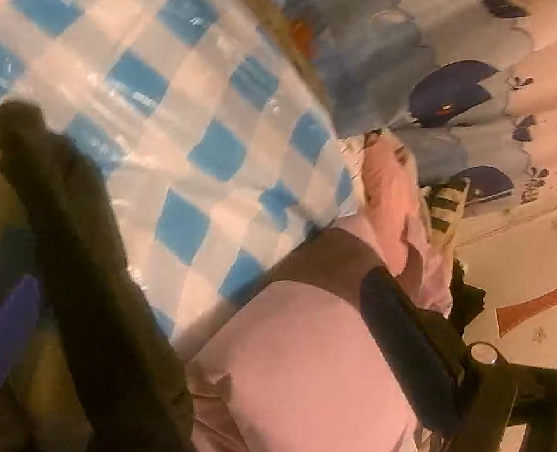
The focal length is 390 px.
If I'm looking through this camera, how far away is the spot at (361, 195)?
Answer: Somewhere near 689 mm.
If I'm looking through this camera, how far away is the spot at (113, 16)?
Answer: Somewhere near 307 mm.
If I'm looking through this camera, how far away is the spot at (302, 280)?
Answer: Somewhere near 438 mm.
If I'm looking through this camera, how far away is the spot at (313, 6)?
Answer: Somewhere near 674 mm.
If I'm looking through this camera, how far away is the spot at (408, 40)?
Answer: Somewhere near 690 mm.
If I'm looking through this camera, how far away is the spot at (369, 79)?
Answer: Somewhere near 742 mm.
